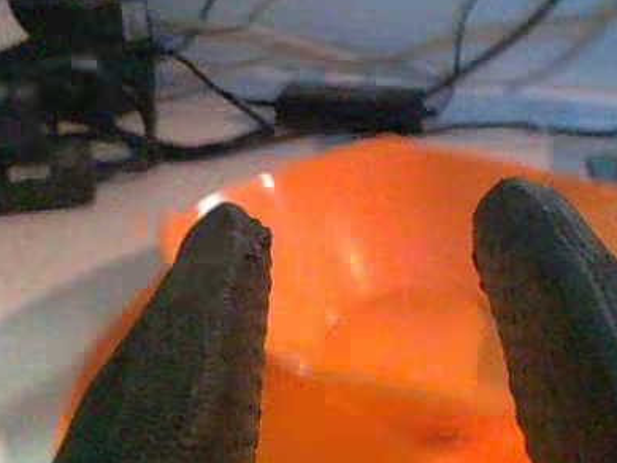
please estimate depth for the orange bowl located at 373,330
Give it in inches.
11
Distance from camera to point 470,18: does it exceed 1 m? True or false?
False.
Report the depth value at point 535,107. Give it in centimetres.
56
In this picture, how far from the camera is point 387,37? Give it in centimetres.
57
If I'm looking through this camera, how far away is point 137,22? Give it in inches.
24
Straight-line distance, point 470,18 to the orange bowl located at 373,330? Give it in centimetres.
36
